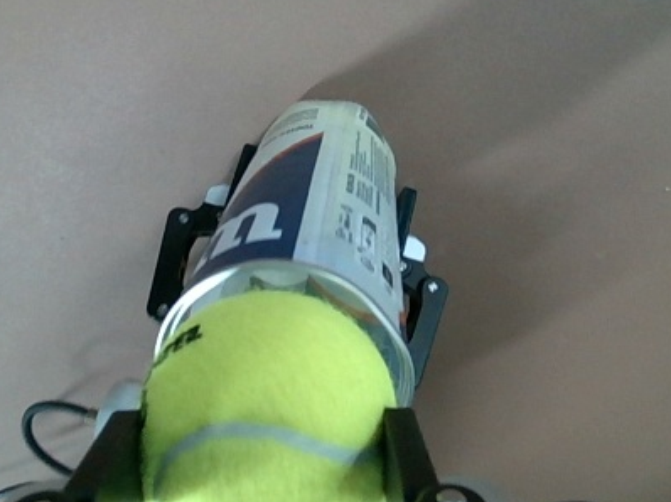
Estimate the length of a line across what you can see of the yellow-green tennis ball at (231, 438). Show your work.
Real size: about 5.1 cm
Opposite edges: (144, 436), (379, 442)
Size in pixels = sqrt((379 - 144)^2 + (442 - 436)^2) = 235 px
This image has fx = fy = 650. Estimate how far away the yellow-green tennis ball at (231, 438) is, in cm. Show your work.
Distance from the camera = focal length * real size / size in pixels = 650 * 5.1 / 235 = 14.1 cm
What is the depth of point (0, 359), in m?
0.45
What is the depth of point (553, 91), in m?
0.35
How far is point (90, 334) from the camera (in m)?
0.43
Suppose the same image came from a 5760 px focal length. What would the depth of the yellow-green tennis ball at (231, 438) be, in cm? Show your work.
Distance from the camera = focal length * real size / size in pixels = 5760 * 5.1 / 235 = 125.0 cm
